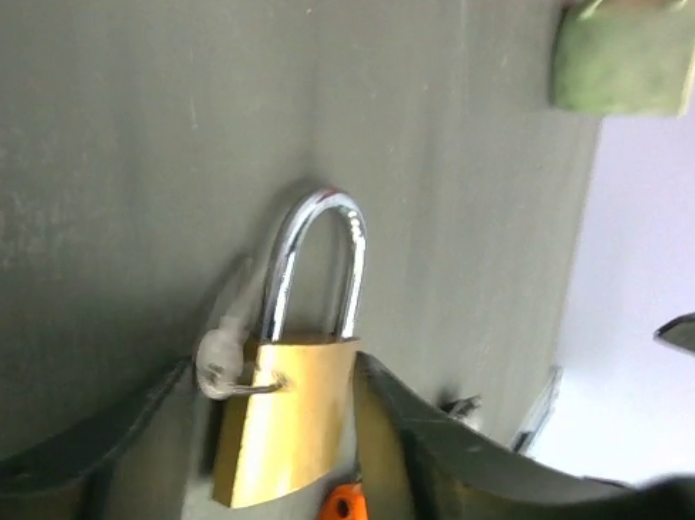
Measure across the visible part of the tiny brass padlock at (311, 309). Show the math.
Physical size ≈ 10.2 cm
Edge pixels: (262, 501), (342, 192)
Size in pixels = √((342 - 262)² + (501 - 192)²) = 319 px
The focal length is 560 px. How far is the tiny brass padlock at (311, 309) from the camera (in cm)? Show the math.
Distance from the camera = focal length · physical size / size in pixels = 560 · 10.2 / 319 = 17.9 cm
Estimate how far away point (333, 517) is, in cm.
24.1
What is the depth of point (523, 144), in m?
0.402
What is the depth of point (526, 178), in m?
0.432
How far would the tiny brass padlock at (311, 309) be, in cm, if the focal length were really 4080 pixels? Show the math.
Distance from the camera = focal length · physical size / size in pixels = 4080 · 10.2 / 319 = 130.5 cm
